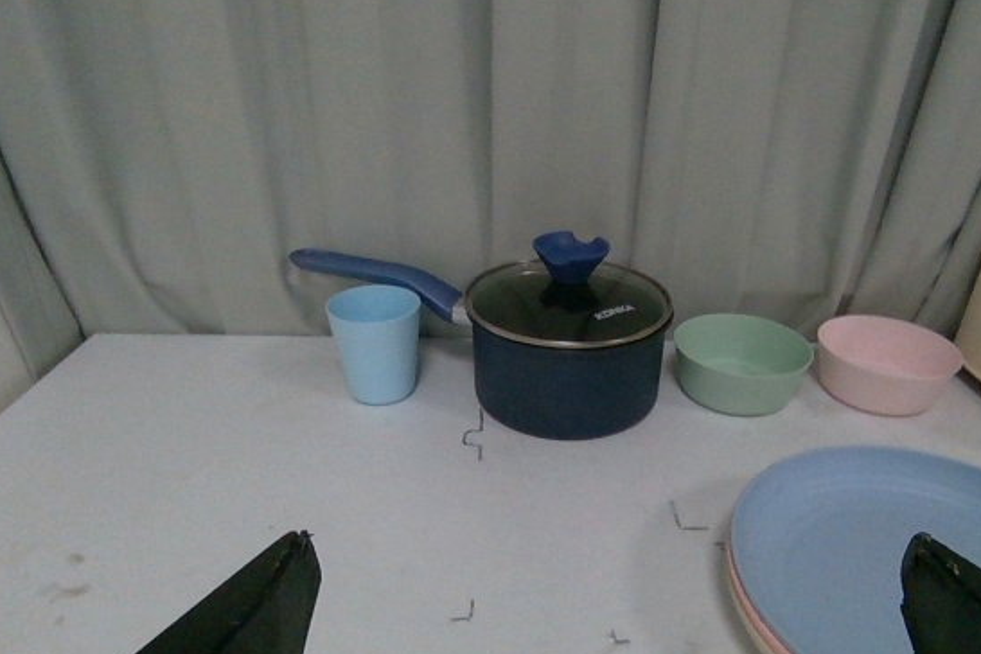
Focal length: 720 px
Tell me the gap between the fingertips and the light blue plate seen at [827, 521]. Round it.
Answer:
17 inches
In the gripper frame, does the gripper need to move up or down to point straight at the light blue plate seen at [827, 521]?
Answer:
down
